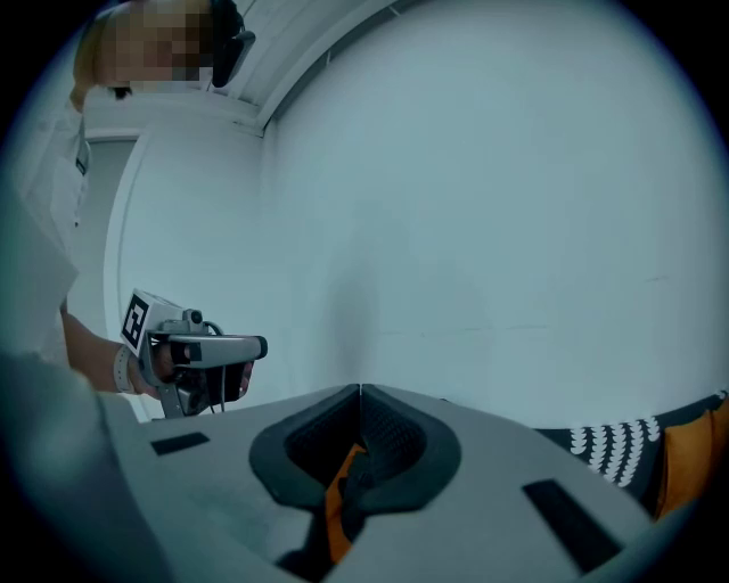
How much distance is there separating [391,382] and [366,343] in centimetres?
16.3

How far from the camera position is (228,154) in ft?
2.77

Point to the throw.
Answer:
(615, 445)

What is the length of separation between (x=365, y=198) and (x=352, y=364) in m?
0.64

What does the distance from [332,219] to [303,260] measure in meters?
0.25

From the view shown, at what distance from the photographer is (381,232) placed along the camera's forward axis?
559 millimetres

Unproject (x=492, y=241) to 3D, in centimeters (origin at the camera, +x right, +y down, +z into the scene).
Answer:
(31.1, -12.0, 35.7)

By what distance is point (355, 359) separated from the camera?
25.38 inches

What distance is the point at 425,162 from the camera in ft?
1.45

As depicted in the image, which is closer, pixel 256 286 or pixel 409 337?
pixel 409 337

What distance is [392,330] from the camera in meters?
0.55

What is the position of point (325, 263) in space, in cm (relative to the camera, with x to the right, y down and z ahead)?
(-17.3, -11.8, 72.3)

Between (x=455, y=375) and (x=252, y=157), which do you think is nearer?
(x=455, y=375)

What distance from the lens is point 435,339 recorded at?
461 millimetres

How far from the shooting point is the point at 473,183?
1.210 feet

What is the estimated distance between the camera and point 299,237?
32.63 inches

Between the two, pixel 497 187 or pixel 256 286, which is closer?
pixel 497 187

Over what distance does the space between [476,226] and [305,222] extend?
734 mm
